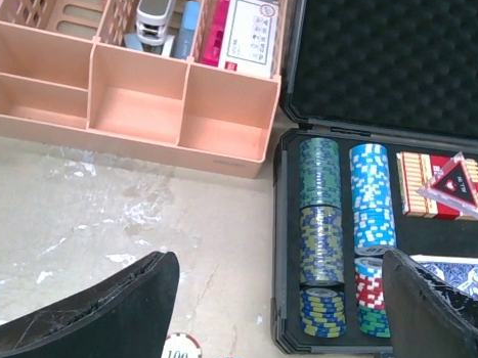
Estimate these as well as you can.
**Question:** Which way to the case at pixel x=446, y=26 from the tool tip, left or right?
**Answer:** right

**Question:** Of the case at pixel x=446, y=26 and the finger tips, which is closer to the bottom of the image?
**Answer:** the finger tips

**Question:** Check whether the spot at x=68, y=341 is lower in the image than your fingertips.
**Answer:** yes

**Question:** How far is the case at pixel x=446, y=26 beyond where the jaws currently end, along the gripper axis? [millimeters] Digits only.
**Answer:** 350

